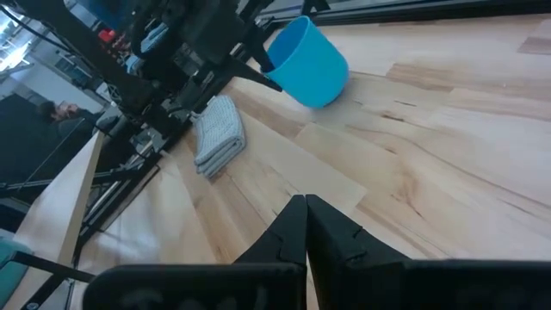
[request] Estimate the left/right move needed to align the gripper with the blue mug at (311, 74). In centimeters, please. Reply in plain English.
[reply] Seen from the wrist camera, the blue mug at (311, 74) is offset from the fingertips by 3.1 cm to the right.
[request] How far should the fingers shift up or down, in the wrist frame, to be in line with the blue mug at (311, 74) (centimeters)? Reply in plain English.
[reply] Viewed through the wrist-mounted camera, the blue mug at (311, 74) is displaced vertically from the gripper's boresight by 3.0 cm up.
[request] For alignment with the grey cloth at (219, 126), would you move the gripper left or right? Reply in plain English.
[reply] From the hand's current position, the grey cloth at (219, 126) is to the left.
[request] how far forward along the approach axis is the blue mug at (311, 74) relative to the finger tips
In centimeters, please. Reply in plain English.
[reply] Moving straight along its axis, the tool tip reaches the level of the blue mug at (311, 74) after 25.2 cm.
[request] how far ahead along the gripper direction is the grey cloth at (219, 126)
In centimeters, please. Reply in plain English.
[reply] The fingertips would come level with the grey cloth at (219, 126) after a forward move of 42.1 cm.
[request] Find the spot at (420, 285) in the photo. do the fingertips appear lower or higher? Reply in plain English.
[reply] In the photo, the fingertips appear higher than the spot at (420, 285).
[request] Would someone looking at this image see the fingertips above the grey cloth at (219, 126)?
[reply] No.
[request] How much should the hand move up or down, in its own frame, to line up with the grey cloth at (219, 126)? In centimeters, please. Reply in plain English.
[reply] The up/down move of the end effector in its own frame that lines it up with the grey cloth at (219, 126) is 7.6 cm down.
